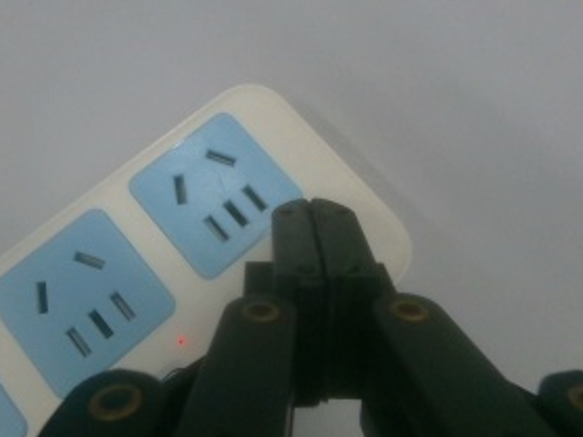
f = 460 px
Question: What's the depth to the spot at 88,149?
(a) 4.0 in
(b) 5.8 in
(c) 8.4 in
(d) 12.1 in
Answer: b

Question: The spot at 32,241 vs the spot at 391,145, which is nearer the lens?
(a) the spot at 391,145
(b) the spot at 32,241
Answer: b

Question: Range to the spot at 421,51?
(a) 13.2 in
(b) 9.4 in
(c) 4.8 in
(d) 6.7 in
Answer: d

